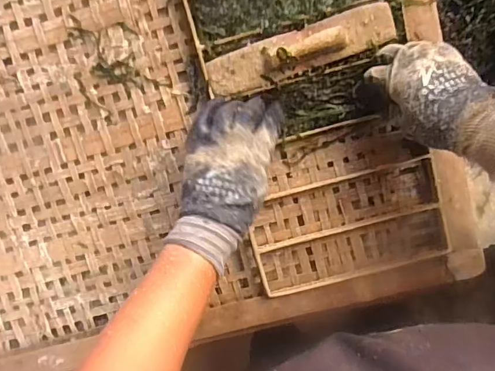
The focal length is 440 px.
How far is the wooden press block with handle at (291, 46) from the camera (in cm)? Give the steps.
Edge pixels: (208, 83), (393, 19)
Physical span ~ 21.2 cm
Apparent span = sqrt((393 - 208)**2 + (83 - 19)**2) = 196 px
Depth = focal length * physical span / apparent span = 440 * 21.2 / 196 = 47.6 cm
